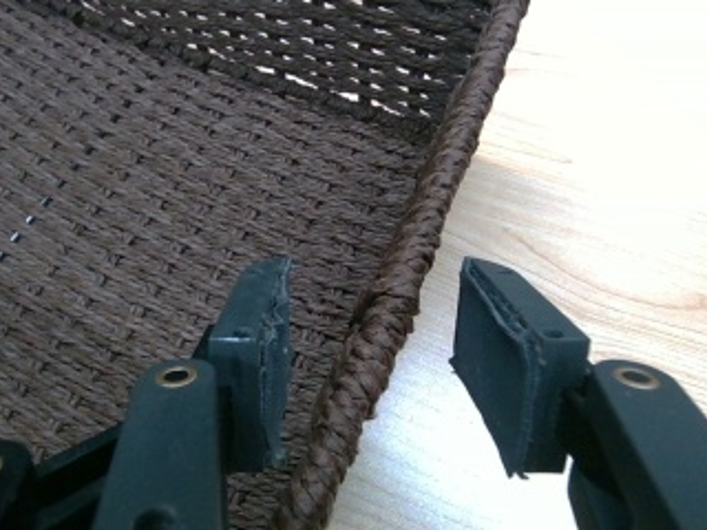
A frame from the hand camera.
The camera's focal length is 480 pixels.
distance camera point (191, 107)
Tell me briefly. 9.4 inches.
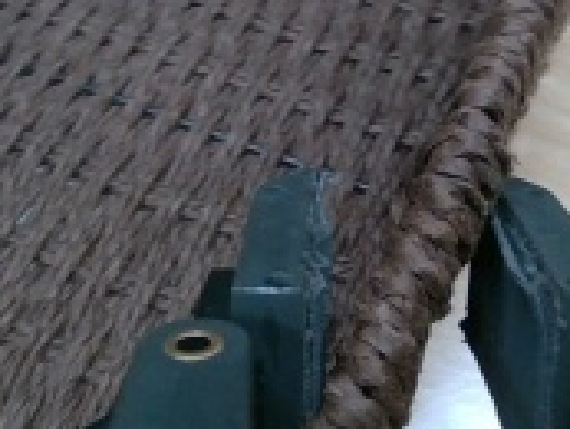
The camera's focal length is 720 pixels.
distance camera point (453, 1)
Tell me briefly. 8.7 inches.
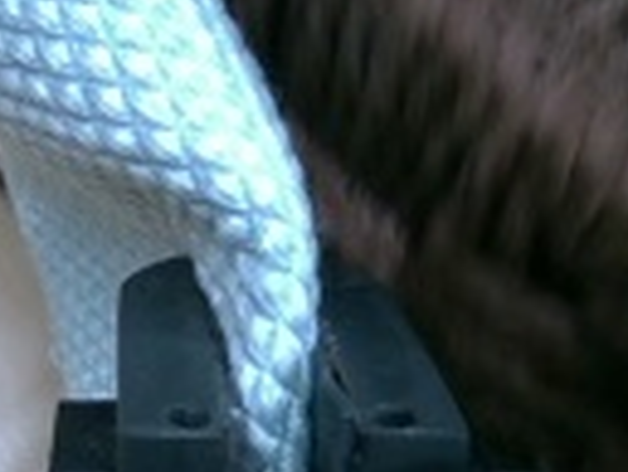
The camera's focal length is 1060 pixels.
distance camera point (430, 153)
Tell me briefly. 4.4 inches.
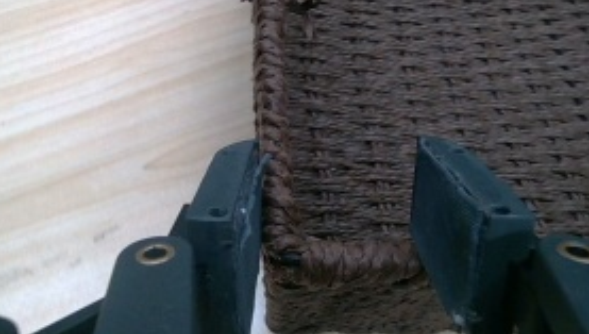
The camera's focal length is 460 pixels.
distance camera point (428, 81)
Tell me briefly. 10.1 inches.
